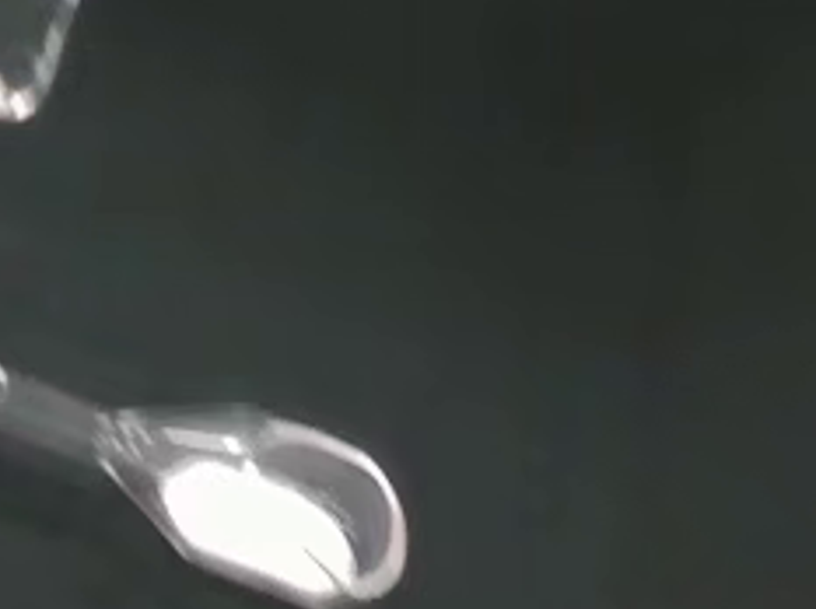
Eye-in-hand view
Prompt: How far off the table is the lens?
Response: It's 425 millimetres up.

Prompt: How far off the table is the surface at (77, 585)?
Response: Its height is 0 millimetres.

